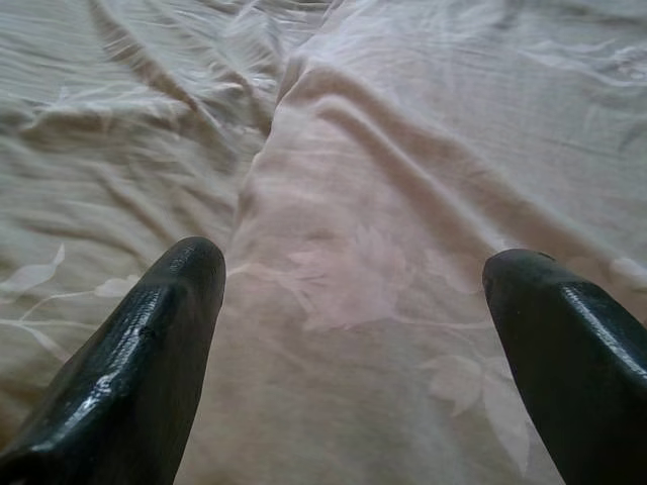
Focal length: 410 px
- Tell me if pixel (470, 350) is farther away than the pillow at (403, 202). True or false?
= false
